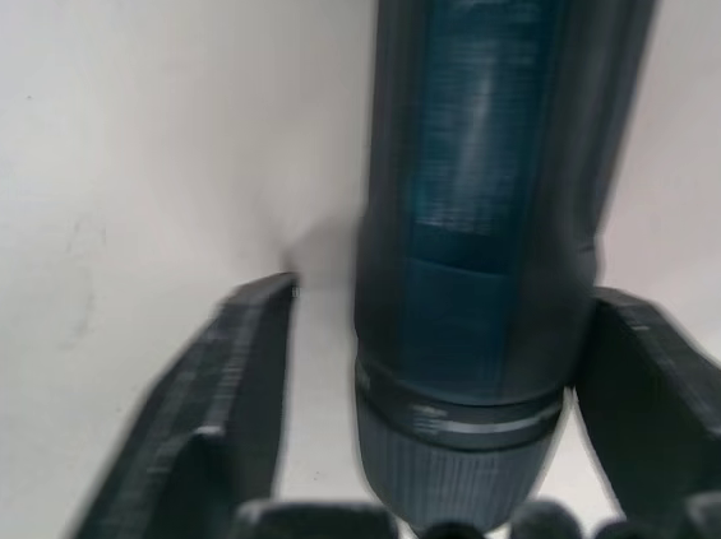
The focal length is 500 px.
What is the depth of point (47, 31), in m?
0.073
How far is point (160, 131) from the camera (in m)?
0.080
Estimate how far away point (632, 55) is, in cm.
6.2
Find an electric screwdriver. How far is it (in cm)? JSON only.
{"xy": [512, 32], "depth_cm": 5.4}
